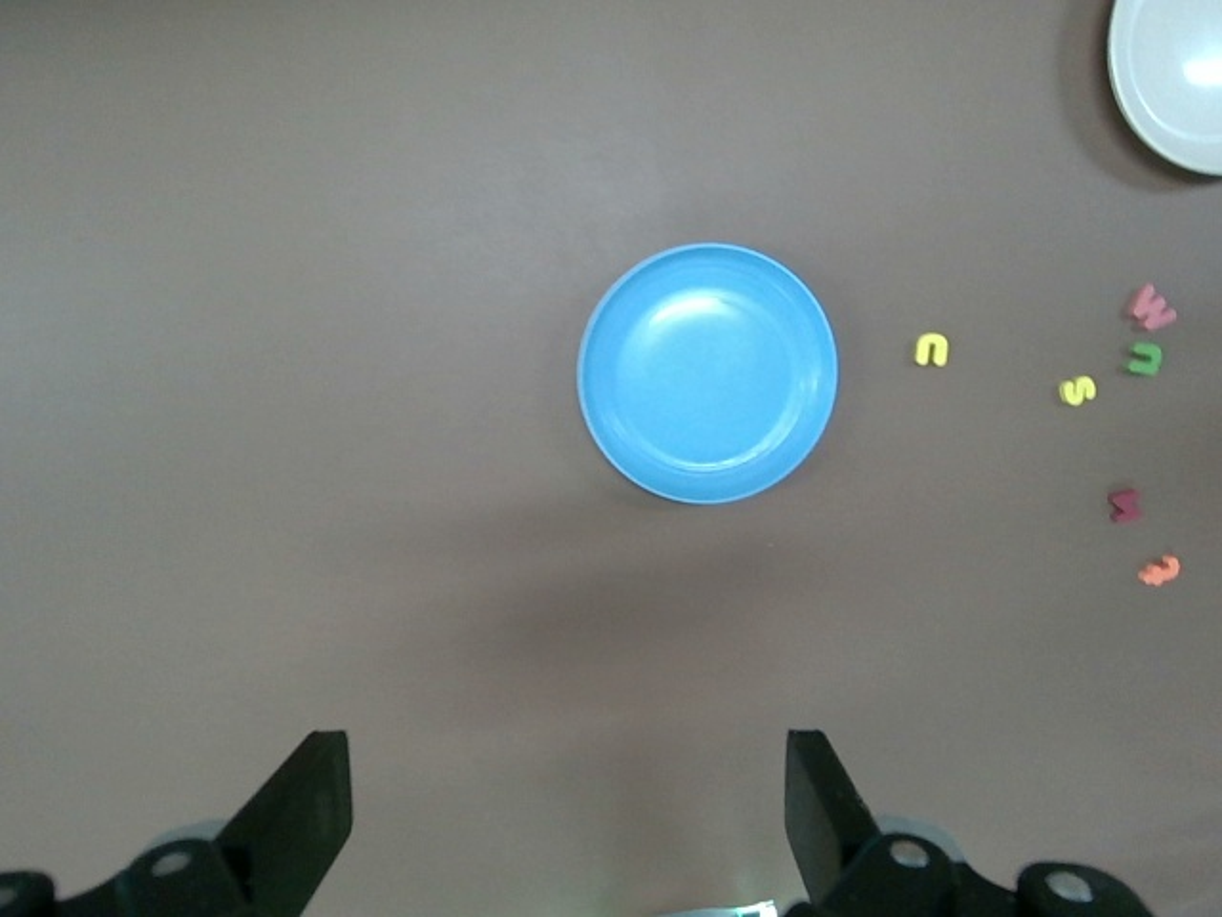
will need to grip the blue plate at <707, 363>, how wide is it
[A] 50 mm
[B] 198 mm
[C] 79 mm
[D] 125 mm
B
